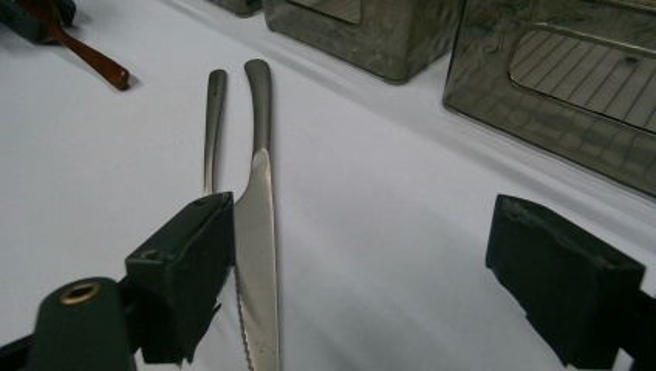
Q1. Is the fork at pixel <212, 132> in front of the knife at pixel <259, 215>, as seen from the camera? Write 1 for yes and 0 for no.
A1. 0

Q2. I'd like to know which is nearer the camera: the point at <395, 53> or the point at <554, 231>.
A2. The point at <554, 231>

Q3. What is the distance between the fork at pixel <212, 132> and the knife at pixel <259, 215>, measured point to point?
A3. About 0.074 meters

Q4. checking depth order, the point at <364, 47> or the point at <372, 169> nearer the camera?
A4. The point at <372, 169>

